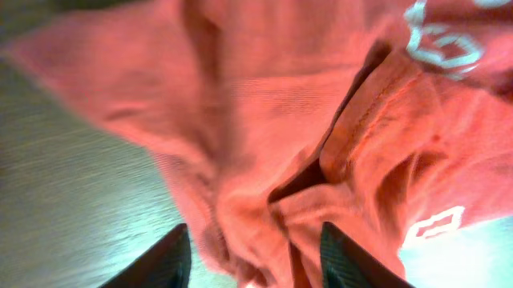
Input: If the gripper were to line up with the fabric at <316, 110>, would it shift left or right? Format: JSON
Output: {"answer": "right"}
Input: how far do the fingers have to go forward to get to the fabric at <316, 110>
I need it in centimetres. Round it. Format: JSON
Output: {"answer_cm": 6}
